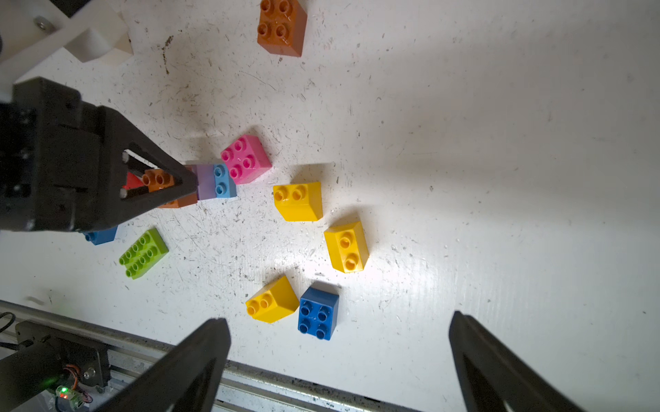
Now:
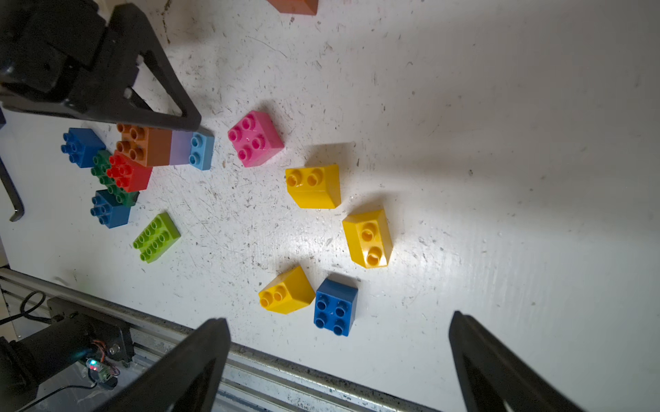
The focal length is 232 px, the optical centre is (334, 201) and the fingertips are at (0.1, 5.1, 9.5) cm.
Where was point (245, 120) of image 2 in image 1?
[237, 142]
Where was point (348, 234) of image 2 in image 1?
[329, 243]
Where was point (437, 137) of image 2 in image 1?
[403, 158]
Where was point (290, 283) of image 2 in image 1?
[276, 291]
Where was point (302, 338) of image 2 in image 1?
[287, 347]
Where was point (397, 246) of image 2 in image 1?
[373, 254]
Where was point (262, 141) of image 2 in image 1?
[252, 161]
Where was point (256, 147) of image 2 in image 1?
[246, 166]
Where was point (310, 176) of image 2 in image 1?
[295, 192]
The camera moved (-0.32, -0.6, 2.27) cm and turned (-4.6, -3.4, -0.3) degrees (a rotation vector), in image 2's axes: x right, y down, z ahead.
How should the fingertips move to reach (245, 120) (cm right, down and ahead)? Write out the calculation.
Same point in image 1: (237, 142)
Lens distortion: small
Corrected for the turn = (237, 142) rotated by (4.6, 3.4, 0.3) degrees = (251, 123)
Disparity in x = 251 - 245 = 6 px, too small to triangulate
Estimated depth: about 17.9 cm
Right of the camera: about -6.8 cm
Down from the camera: about -5.9 cm
Offset = (right, down, depth) - fingertips = (-6.8, -5.9, 17.9) - (0.1, 5.1, 9.5) = (-6.9, -11.0, 8.4) cm
Would closing now pinch that exact spot? no
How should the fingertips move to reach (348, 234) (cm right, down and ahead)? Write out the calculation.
Same point in image 1: (329, 243)
Lens distortion: small, but non-square pixels can throw off triangulation
Estimated depth: about 17.1 cm
Right of the camera: about 1.1 cm
Down from the camera: about 2.2 cm
Offset = (right, down, depth) - fingertips = (1.1, 2.2, 17.1) - (0.1, 5.1, 9.5) = (1.0, -2.9, 7.6) cm
Would closing now pinch that exact spot? no
